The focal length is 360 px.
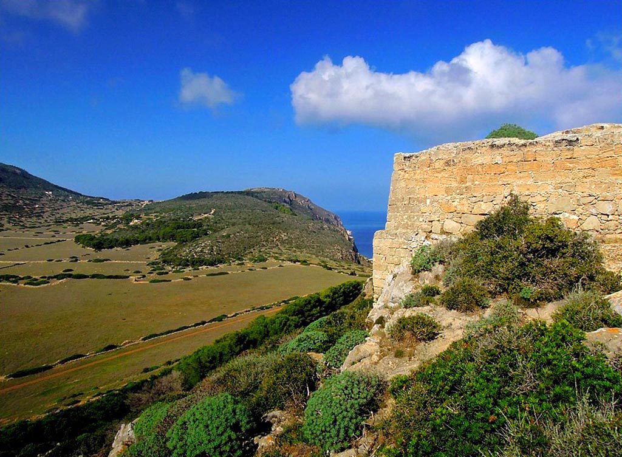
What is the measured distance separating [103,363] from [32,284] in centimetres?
2206

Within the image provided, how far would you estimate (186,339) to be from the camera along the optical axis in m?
23.7

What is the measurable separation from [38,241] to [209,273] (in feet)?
115

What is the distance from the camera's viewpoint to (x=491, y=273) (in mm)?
7062

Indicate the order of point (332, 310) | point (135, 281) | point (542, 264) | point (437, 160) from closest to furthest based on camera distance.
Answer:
1. point (542, 264)
2. point (437, 160)
3. point (332, 310)
4. point (135, 281)

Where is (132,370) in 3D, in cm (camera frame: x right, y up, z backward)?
(-944, -751, -1894)

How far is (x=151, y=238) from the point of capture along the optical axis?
188ft

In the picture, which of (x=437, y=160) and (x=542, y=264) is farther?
(x=437, y=160)

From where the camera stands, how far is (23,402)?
52.5ft

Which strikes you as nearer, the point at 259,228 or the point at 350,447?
the point at 350,447

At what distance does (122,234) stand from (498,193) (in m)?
63.3

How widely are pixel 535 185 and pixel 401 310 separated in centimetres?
385

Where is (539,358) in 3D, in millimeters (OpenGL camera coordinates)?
(2643, -1499, -4133)

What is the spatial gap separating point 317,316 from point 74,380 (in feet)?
43.0

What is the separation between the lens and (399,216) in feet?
34.2

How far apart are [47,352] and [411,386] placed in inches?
969

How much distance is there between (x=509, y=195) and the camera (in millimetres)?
7898

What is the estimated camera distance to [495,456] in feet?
11.0

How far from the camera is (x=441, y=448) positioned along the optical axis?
3816 mm

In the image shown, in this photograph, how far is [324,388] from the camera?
6070 mm

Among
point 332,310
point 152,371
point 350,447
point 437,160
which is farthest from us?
point 332,310

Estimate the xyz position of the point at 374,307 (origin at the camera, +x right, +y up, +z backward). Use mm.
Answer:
(1771, -2212, -9977)
